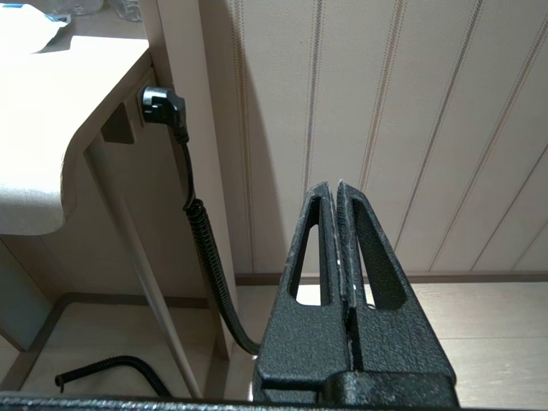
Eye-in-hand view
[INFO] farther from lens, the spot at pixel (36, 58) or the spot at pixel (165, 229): spot at pixel (165, 229)
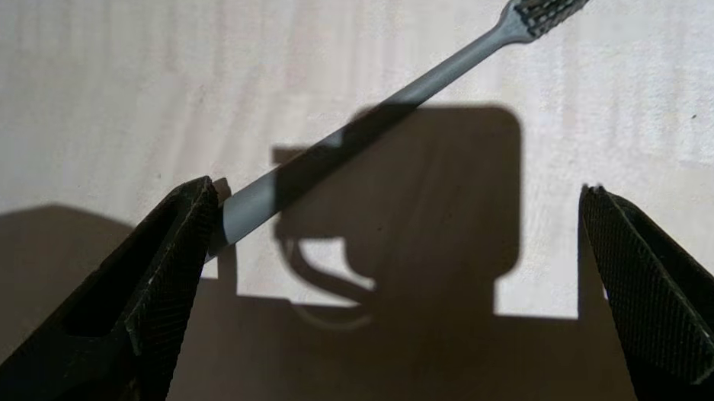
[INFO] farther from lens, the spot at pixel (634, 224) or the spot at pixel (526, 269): spot at pixel (526, 269)
